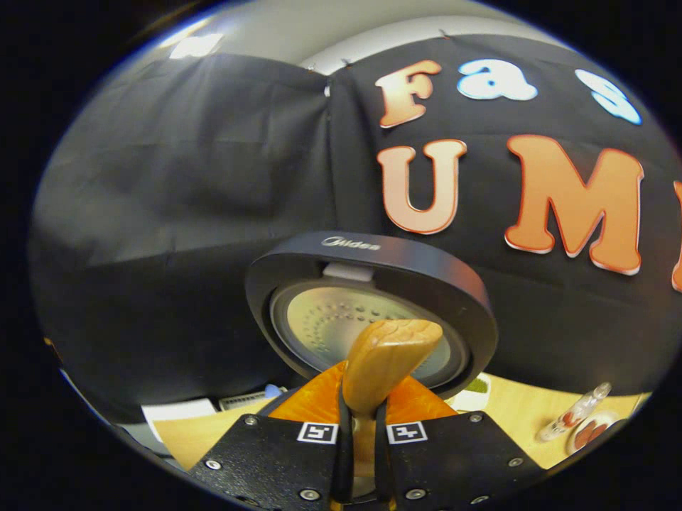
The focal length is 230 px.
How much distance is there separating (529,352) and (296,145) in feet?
3.617

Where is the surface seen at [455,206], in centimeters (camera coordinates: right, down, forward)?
(29.5, -14.9, 52.6)

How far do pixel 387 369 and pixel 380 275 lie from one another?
0.056m

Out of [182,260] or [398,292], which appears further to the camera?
[182,260]

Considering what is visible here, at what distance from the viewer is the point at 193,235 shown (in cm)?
67.5

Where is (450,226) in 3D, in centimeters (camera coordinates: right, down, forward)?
(29.1, -9.1, 54.8)

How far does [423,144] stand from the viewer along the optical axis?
0.558m

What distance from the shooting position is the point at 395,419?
7.2 cm

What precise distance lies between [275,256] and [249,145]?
0.789 m

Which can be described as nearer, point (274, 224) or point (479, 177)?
point (479, 177)

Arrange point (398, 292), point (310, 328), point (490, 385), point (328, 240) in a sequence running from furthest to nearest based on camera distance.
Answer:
point (490, 385) → point (310, 328) → point (328, 240) → point (398, 292)

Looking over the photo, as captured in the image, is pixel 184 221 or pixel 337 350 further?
pixel 184 221

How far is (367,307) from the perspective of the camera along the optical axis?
160mm

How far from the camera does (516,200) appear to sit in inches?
15.54

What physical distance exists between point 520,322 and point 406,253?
0.533m

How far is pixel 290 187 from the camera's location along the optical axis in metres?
0.819

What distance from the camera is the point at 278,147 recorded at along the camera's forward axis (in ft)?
2.485

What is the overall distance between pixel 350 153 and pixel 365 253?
77.4cm

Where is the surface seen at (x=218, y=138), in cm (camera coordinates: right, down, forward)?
(-46.7, -49.2, 64.4)

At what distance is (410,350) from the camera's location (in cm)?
7.8

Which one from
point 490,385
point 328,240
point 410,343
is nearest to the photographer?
point 410,343

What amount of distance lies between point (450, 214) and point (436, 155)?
0.198 meters

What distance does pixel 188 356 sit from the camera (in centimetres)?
69.2
